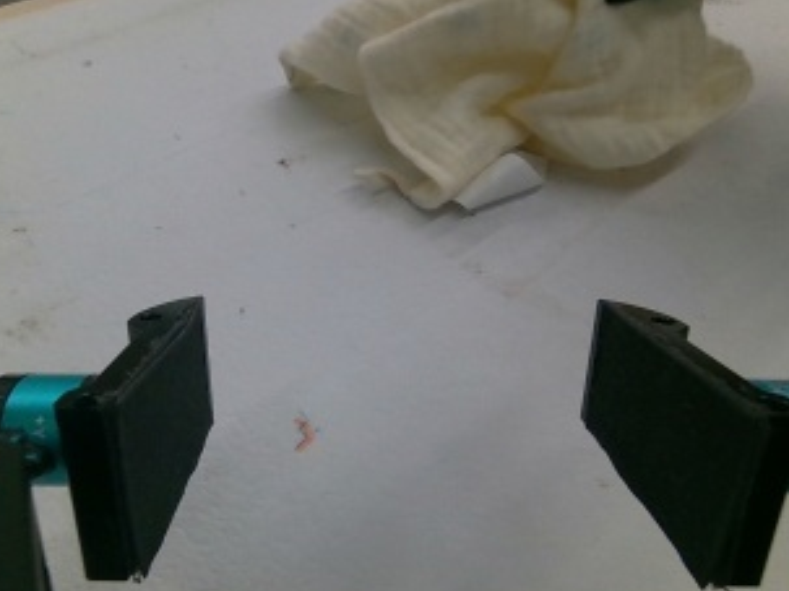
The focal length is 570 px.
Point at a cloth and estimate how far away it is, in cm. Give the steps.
Location: (568, 79)
Edge pixels: (365, 101), (740, 101)
Size in pixels = 740 - 365 = 375 px
Physical size ~ 16.9 cm
Distance = focal length * physical size / size in pixels = 570 * 16.9 / 375 = 25.7 cm
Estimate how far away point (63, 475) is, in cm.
7.6
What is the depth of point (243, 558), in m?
0.148
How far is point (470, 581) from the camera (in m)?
0.145
